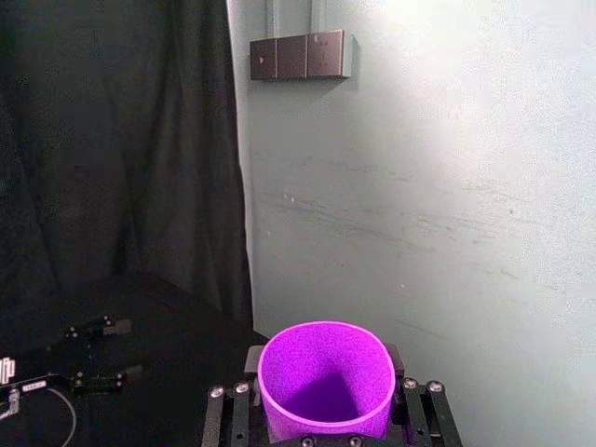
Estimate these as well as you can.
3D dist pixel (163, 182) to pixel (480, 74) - 74 centimetres.
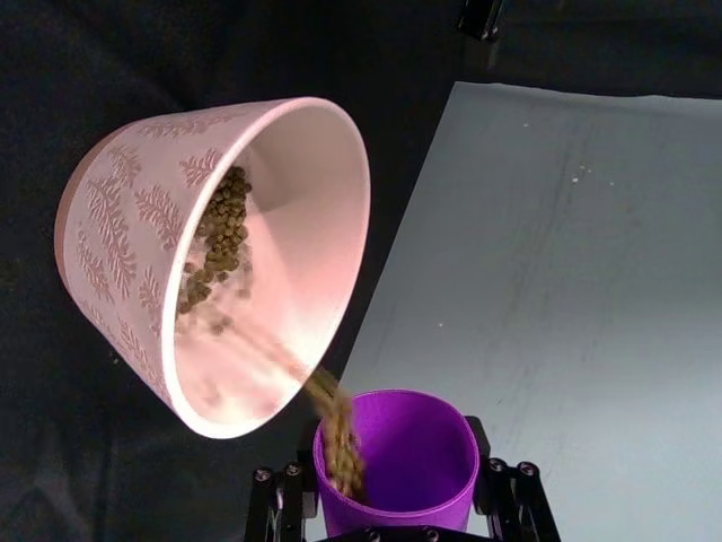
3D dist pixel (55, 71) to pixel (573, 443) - 76 centimetres.
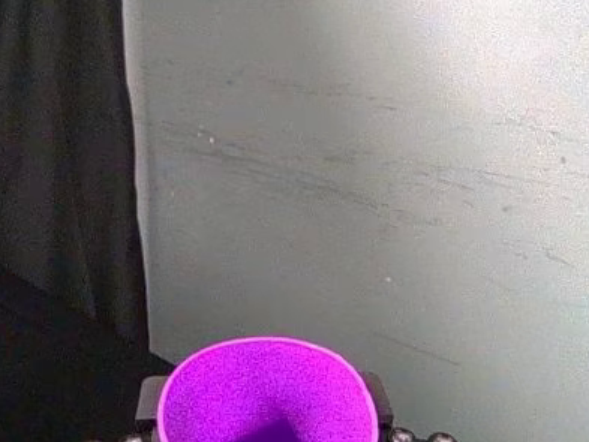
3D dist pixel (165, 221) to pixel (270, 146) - 28 centimetres.
